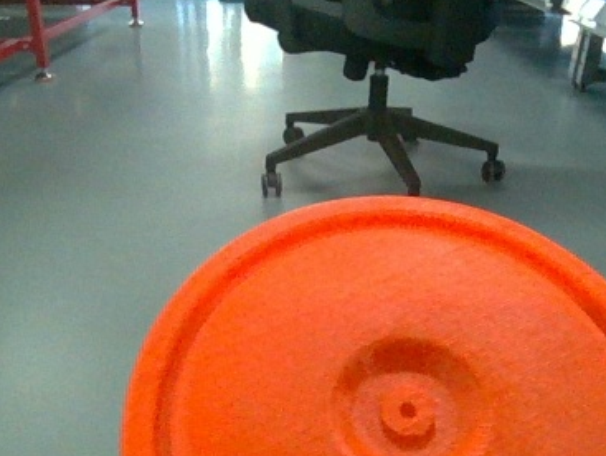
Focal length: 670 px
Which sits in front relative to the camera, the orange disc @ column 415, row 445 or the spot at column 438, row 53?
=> the orange disc @ column 415, row 445
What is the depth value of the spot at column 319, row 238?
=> 6.7 cm
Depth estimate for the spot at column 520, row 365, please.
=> 6.3 cm
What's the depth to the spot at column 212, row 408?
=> 6.2 cm
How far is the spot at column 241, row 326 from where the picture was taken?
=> 6.4 cm
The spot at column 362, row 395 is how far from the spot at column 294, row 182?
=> 171.8 cm
